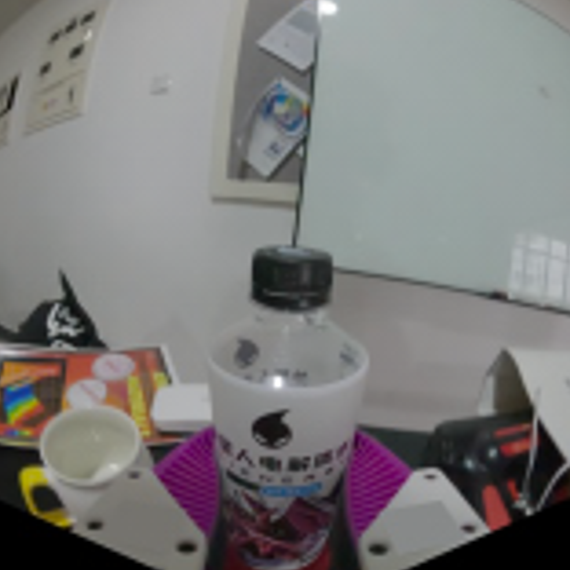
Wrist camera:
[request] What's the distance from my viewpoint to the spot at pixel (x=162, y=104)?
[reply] Close to 99.7cm.
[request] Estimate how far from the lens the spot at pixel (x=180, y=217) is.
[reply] Maybe 110.8cm.
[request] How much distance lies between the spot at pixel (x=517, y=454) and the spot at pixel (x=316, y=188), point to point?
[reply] Around 52.7cm, point to point.
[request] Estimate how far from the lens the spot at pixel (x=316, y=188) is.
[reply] 57.7cm from the camera.
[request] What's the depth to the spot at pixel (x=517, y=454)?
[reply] Around 20.6cm.
